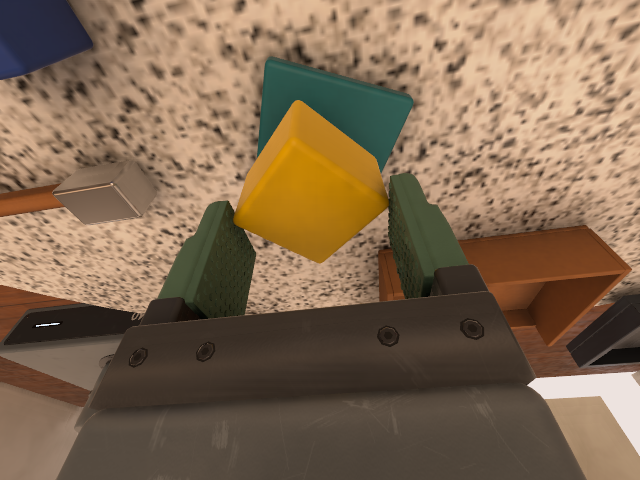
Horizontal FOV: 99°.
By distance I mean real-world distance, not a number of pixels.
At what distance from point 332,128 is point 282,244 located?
0.057 meters

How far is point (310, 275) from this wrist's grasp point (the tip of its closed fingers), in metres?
0.161

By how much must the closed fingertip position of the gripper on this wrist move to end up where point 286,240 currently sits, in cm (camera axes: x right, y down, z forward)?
(-1.3, 1.0, -0.5)

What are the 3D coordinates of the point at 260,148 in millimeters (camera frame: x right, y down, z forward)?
(-37, -57, 170)

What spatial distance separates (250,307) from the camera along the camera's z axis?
0.329 m

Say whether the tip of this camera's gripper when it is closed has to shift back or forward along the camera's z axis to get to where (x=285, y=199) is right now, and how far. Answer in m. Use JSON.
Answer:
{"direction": "back", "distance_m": 0.022}

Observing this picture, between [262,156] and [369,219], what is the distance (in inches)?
2.23

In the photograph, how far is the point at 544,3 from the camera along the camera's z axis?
0.131 m

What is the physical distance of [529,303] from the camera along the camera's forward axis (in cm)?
32.1

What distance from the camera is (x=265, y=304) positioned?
32.5 centimetres

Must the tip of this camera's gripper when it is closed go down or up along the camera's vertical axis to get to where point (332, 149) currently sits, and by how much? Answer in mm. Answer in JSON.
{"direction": "up", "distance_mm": 26}

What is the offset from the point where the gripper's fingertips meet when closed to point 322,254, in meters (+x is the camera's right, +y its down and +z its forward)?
(0.004, 0.017, 0.002)

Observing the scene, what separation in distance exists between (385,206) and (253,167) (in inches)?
2.64

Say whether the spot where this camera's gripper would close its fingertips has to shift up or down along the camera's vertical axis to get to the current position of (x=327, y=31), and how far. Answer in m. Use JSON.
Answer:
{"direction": "up", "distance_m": 0.096}

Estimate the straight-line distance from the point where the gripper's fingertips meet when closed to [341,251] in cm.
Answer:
13.1

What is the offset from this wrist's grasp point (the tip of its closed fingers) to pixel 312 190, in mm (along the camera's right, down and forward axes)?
(0, -9, -25)

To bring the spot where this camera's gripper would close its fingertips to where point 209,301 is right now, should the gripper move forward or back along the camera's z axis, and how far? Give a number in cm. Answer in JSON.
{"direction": "back", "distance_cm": 3.6}

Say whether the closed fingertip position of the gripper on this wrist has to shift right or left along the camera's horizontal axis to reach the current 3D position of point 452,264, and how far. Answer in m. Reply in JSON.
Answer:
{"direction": "right", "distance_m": 0.041}

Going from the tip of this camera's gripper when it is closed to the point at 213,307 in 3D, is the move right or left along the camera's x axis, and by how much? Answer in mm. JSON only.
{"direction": "left", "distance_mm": 35}

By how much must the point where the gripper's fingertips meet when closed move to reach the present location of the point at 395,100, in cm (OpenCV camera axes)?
(4.5, -6.7, 2.0)
